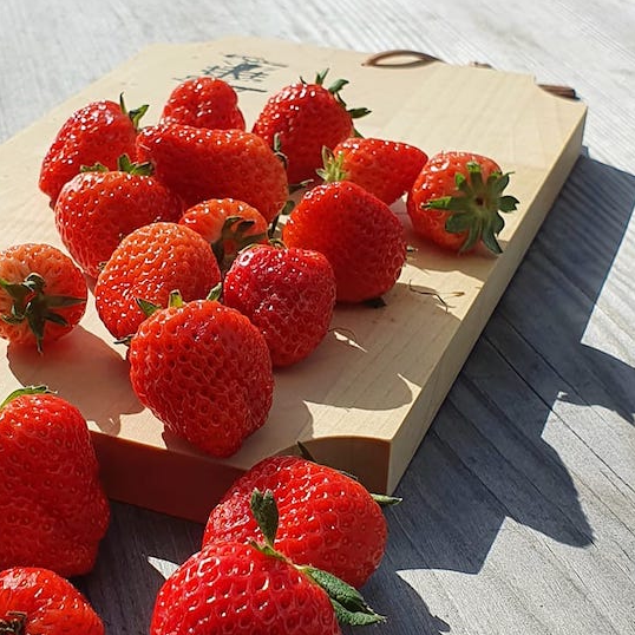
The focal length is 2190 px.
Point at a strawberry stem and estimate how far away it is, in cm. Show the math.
Pixel: (319, 575)
Opposite edges: (249, 495), (366, 623)
Size in pixels = √((366 - 249)² + (623 - 495)²) = 173 px
True size ≈ 3.4 cm
Distance = focal length · true size / size in pixels = 2190 · 3.4 / 173 = 43.0 cm
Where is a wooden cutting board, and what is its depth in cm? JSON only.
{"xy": [315, 394], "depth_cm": 50.3}
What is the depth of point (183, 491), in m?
0.486
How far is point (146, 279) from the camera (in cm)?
50.5
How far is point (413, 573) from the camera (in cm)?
47.0
